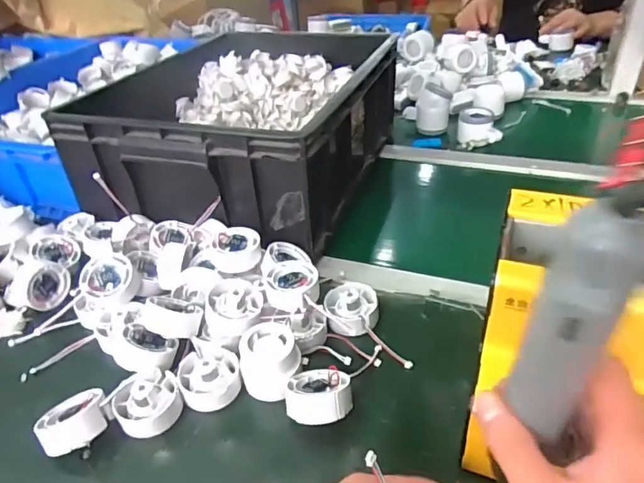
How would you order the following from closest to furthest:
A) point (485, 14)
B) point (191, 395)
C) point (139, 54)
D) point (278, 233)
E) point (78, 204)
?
point (191, 395)
point (278, 233)
point (78, 204)
point (139, 54)
point (485, 14)

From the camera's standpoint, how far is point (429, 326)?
1.555 ft

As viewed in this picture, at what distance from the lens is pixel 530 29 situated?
1420 millimetres

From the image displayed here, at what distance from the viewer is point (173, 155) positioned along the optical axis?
0.537 meters

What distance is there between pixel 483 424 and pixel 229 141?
387mm

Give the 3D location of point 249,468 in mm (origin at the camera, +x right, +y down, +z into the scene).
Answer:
(-57, 180, 381)

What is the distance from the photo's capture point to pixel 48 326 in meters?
0.500

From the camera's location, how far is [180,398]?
41.6 centimetres

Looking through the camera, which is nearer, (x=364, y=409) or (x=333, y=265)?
(x=364, y=409)

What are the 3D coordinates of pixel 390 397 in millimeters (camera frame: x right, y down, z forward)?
(59, 133, 409)

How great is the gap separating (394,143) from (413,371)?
571 millimetres

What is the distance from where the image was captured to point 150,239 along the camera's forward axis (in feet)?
1.950

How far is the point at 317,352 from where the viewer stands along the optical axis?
463 mm

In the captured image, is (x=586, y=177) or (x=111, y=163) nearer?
(x=111, y=163)

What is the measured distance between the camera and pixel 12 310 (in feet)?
1.730

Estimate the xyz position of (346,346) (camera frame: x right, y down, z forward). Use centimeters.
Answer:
(2.3, 10.1, 46.0)

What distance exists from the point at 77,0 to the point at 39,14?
0.099 m

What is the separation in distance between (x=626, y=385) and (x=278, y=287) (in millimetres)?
308

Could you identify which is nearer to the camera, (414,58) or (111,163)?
(111,163)

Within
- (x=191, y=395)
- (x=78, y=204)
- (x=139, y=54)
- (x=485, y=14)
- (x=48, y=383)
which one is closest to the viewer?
(x=191, y=395)

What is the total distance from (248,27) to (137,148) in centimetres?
93.5

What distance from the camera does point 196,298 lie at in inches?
19.33

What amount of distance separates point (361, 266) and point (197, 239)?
0.673 feet
